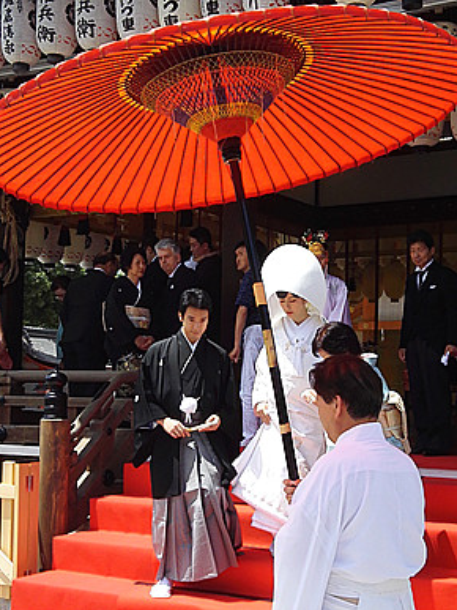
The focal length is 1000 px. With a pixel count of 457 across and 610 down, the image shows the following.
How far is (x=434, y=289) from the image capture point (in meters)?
8.19

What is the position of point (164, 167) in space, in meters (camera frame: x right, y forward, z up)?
(-0.34, 5.37, 0.73)

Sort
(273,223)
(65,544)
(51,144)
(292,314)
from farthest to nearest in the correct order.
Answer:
1. (273,223)
2. (65,544)
3. (292,314)
4. (51,144)

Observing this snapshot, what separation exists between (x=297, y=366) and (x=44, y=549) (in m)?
2.60

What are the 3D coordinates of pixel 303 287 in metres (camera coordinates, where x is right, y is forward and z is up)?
(0.44, 5.90, 0.10)

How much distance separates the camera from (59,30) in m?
9.36

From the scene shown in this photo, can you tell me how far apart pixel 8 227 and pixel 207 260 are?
10.3ft

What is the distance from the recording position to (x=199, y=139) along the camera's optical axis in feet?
17.6

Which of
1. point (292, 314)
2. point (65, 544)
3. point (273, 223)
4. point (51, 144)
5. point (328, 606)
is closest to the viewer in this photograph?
point (328, 606)

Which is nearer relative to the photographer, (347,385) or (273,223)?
(347,385)

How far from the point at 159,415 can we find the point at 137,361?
8.84 feet

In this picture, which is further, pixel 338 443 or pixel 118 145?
pixel 118 145

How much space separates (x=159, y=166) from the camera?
5362 millimetres

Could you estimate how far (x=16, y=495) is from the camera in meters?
7.44

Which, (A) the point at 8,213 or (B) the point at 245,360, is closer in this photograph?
(B) the point at 245,360

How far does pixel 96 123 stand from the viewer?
16.3ft

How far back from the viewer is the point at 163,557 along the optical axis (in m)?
6.44

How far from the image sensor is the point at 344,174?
1164 cm

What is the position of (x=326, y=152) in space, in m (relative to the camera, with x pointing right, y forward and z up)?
(0.53, 5.37, 0.81)

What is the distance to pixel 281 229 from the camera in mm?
11309

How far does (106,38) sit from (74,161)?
4393 mm

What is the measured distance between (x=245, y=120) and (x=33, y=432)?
15.9 ft

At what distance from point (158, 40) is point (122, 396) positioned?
478 centimetres
